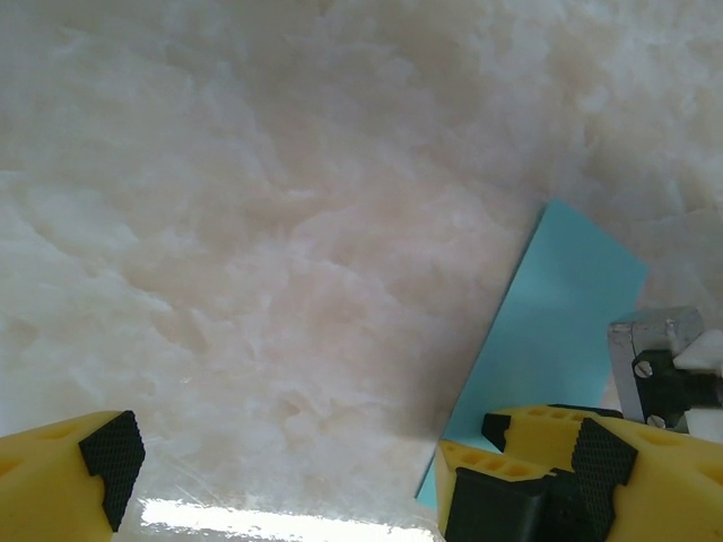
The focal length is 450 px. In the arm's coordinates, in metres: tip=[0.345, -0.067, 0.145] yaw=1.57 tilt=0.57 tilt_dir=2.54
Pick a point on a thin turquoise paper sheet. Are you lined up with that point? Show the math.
Thin turquoise paper sheet: pixel (543, 355)
Going straight down, the gripper lands at: (265, 346)
Gap right in the picture ≈ 0.167 m
Gap up in the picture ≈ -0.013 m
Picture right, in the arm's axes = (cos(yaw), sin(yaw)) = (cos(1.57), sin(1.57)) = (0.001, 1.000)
Picture up, in the arm's axes = (-sin(yaw), cos(yaw)) = (-1.000, 0.001)
Move = gap right × picture right + gap up × picture up = 0.167 × (0.001, 1.000) + (-0.013) × (-1.000, 0.001) = (0.013, 0.167) m
New position = tip + move = (0.345, -0.067) + (0.013, 0.167) = (0.358, 0.100) m
Distance to move = √(0.013² + 0.167²) = 0.168 m
Lined up (within 0.02 m)? 0.168 ≥ 0.02, so no
